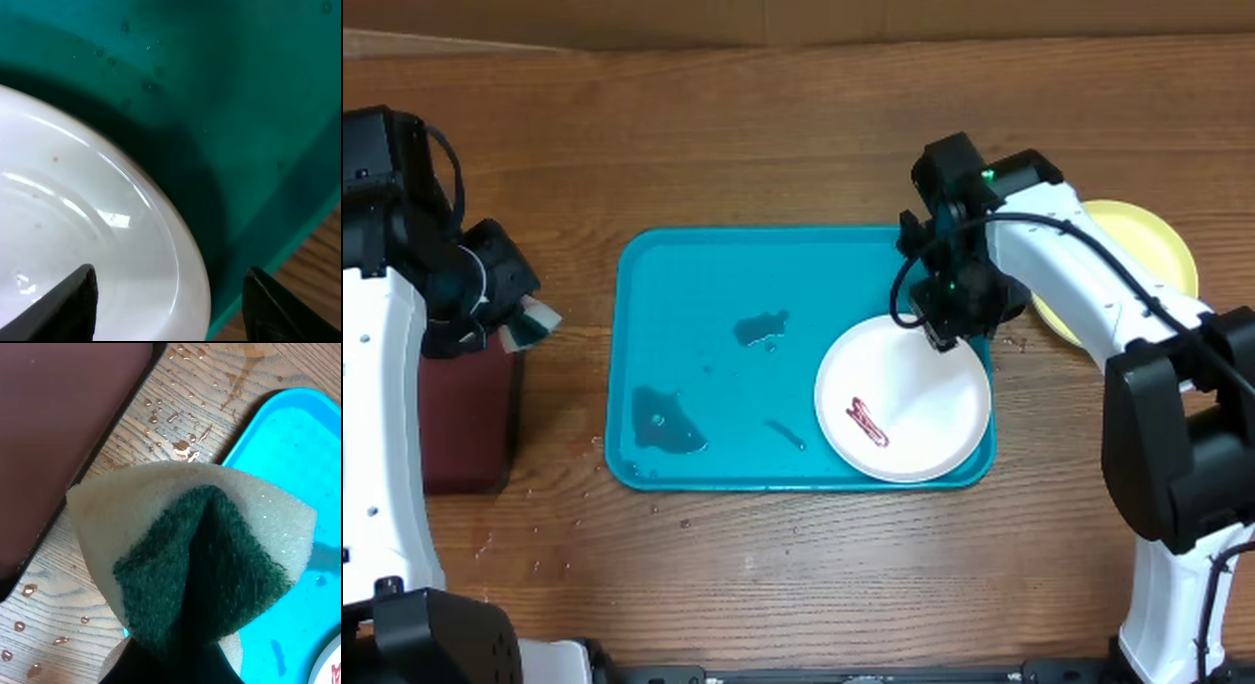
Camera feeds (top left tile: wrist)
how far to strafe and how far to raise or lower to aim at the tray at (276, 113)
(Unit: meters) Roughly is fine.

right by 0.04; up by 0.04

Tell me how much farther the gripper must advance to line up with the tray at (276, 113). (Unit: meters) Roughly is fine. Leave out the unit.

0.03

